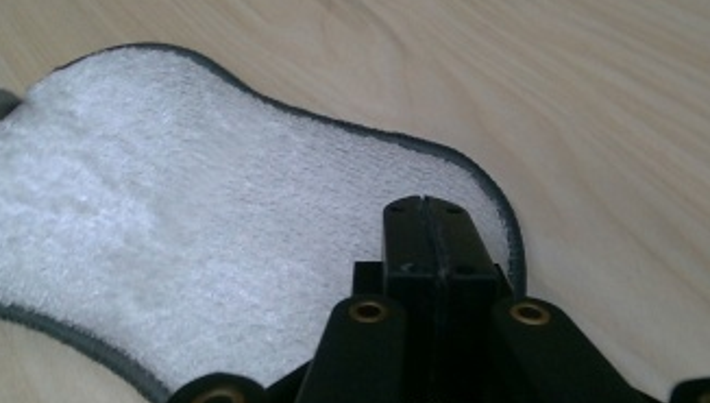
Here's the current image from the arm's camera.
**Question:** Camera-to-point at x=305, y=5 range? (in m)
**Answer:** approximately 0.182 meters

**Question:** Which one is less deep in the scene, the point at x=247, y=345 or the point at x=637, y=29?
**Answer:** the point at x=247, y=345

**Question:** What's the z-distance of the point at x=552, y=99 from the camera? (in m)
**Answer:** approximately 0.152 meters

